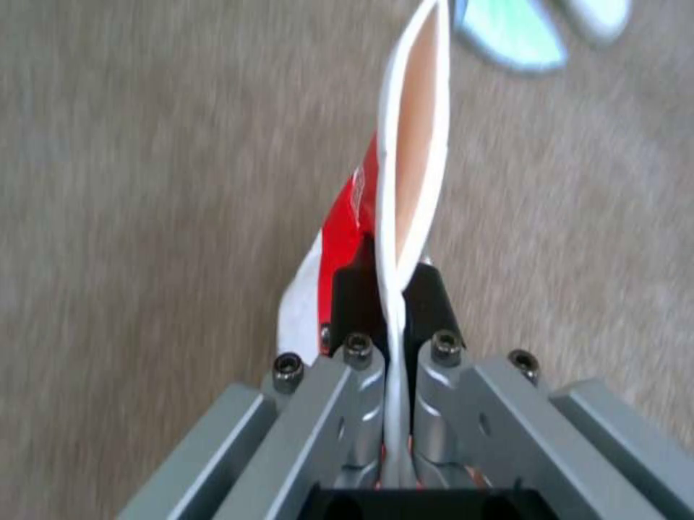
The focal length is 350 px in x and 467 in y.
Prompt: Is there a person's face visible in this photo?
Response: No, no face is visible.

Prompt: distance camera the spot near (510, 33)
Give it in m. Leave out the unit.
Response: 0.32

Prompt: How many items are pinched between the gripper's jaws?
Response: There is one item between the jaws.

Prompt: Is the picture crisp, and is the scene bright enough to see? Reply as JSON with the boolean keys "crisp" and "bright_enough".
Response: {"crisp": false, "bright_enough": true}

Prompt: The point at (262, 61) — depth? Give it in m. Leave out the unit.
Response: 0.24

